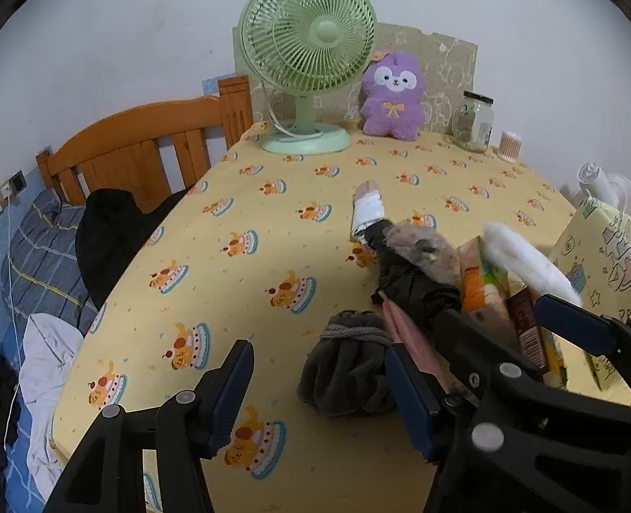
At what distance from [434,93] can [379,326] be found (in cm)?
65.2

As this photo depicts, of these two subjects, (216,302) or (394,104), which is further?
(394,104)

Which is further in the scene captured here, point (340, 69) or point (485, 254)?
point (340, 69)

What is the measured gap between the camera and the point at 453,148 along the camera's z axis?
51.4 cm

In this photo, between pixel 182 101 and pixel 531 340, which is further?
pixel 182 101

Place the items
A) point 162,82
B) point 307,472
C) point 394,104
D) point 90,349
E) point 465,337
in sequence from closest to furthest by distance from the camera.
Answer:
point 465,337 → point 307,472 → point 90,349 → point 394,104 → point 162,82

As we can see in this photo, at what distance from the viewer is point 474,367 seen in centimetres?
6.4

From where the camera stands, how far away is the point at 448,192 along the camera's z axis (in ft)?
1.105

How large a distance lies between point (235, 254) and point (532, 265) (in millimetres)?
239

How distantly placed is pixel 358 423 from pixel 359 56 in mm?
465

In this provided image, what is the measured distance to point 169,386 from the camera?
141 mm

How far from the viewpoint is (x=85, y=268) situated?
0.481m

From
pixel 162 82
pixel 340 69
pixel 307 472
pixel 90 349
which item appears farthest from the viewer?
pixel 162 82

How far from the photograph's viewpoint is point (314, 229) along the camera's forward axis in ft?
0.873

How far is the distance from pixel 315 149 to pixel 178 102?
0.434 m

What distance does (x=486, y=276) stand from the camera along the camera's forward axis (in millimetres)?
151

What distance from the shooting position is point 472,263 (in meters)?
0.165

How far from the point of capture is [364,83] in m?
0.506

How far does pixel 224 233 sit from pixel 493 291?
24.3 centimetres

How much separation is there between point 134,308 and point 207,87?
0.612 meters

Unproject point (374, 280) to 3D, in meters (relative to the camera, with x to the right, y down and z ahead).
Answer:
(0.047, 0.019, 0.212)

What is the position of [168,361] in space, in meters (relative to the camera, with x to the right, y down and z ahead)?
(-0.101, 0.071, 0.155)

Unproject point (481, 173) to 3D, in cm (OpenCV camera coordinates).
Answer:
(30.1, -15.7, 40.8)
